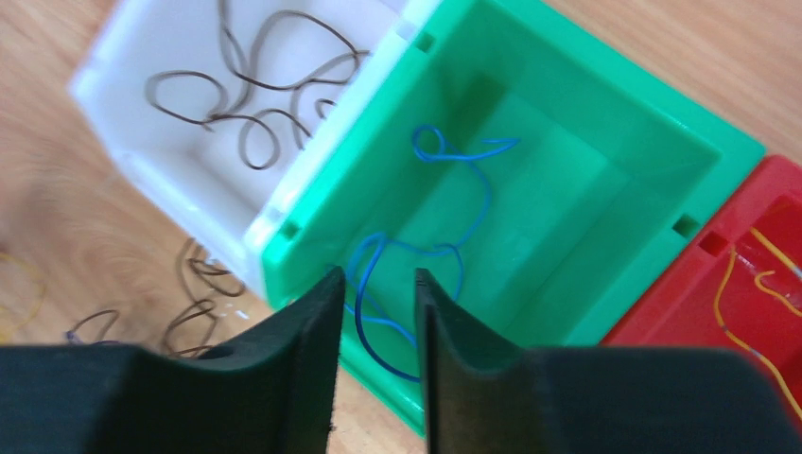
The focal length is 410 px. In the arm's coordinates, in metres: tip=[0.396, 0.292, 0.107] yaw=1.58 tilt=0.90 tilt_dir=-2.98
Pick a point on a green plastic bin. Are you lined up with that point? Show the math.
Green plastic bin: at (625, 165)
Going straight down, the gripper lands at: (415, 262)
Error right in the image ≈ 0.106 m
Error up in the image ≈ 0.050 m
Image right, in the arm's axes = (cos(yaw), sin(yaw)) = (cos(1.58), sin(1.58)) = (-0.009, 1.000)
Image up, in the arm's axes = (-sin(yaw), cos(yaw)) = (-1.000, -0.009)
Move = error right × image right + error up × image up = 0.106 × (-0.009, 1.000) + 0.050 × (-1.000, -0.009) = (-0.051, 0.106) m
Goal = tip + move = (0.396, 0.292) + (-0.051, 0.106) = (0.345, 0.398) m
Distance to move = √((-0.051)² + 0.106²) = 0.118 m
Lined up (within 0.02 m)? 0.118 ≥ 0.02, so no
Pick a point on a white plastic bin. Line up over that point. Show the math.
White plastic bin: at (226, 200)
Going straight down, the gripper lands at: (415, 262)
Error right in the image ≈ -0.109 m
Error up in the image ≈ 0.036 m
Image right, in the arm's axes = (cos(yaw), sin(yaw)) = (cos(1.58), sin(1.58)) = (-0.009, 1.000)
Image up, in the arm's axes = (-sin(yaw), cos(yaw)) = (-1.000, -0.009)
Move = error right × image right + error up × image up = -0.109 × (-0.009, 1.000) + 0.036 × (-1.000, -0.009) = (-0.035, -0.109) m
Goal = tip + move = (0.396, 0.292) + (-0.035, -0.109) = (0.361, 0.183) m
Distance to move = √((-0.035)² + (-0.109)²) = 0.114 m
Lined up already (within 0.02 m)? 0.114 ≥ 0.02, so no
